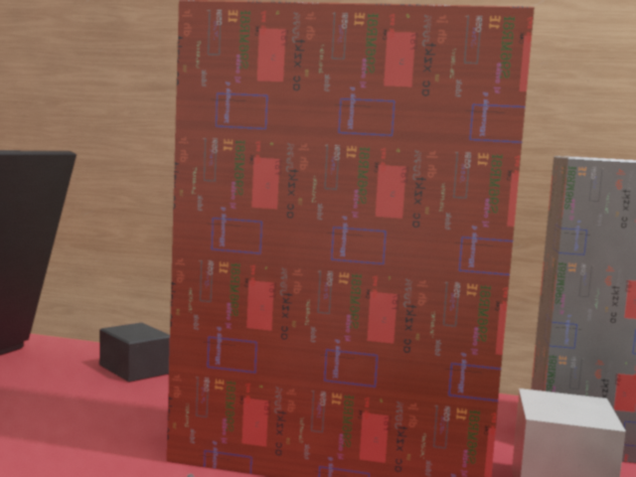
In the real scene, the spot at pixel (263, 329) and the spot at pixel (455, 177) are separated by 5.7 inches, point to point.
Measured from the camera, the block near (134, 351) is 23.5 inches away.
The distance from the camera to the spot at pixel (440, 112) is 15.7 inches.
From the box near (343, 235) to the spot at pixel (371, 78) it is 3.6 inches.
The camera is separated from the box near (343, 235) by 16.4 inches.
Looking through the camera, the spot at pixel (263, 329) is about 17.1 inches away.
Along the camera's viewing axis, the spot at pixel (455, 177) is 15.8 inches out.
